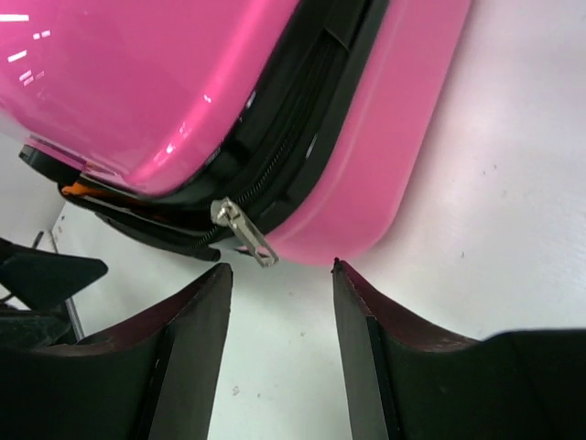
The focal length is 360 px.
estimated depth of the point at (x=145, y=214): 22.0 cm.
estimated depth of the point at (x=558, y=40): 22.5 cm.
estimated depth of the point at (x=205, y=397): 10.4 cm.
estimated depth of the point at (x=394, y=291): 24.0 cm.
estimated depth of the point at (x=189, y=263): 39.9 cm.
